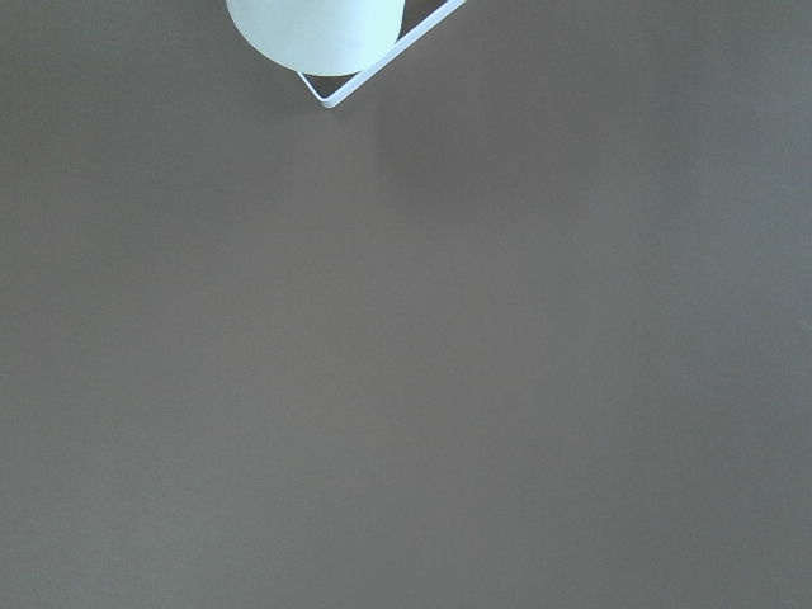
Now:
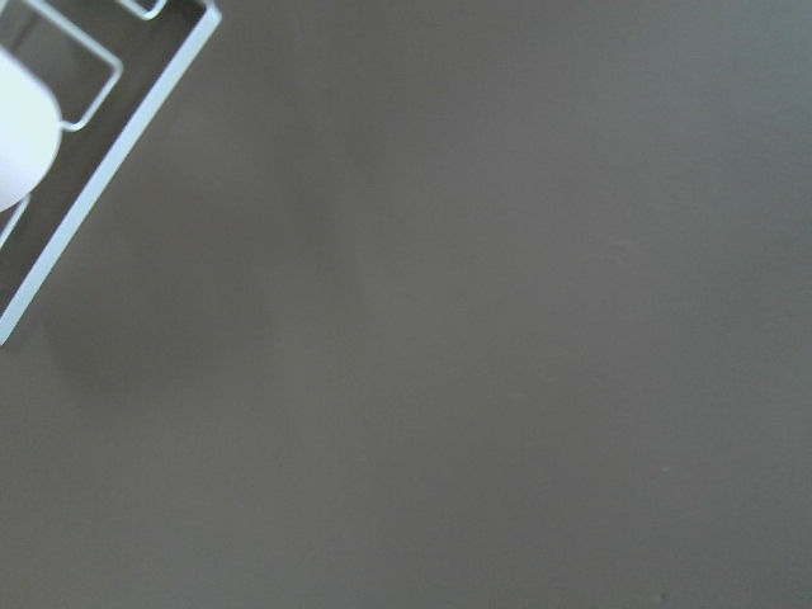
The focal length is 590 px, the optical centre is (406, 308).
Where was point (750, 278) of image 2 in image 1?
out of view
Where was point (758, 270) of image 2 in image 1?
out of view
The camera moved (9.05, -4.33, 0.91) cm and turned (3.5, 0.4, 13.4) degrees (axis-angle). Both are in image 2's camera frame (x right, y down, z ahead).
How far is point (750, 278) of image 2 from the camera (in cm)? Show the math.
Same point in image 1: out of view, so can't triangulate
Depth by eye ≈ 28.2 cm
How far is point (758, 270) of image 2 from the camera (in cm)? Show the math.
Same point in image 1: out of view, so can't triangulate
Depth by eye ≈ 28.2 cm
